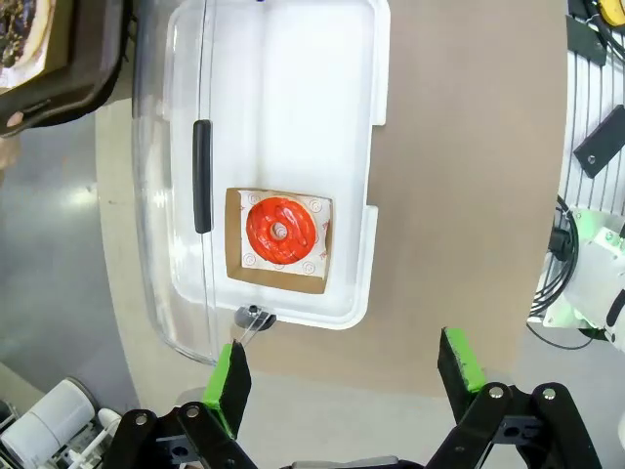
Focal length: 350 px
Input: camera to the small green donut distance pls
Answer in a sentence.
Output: The camera can't see the small green donut from here.
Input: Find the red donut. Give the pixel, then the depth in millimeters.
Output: (280,228), 456mm
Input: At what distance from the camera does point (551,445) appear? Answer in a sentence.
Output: Its depth is about 69mm.
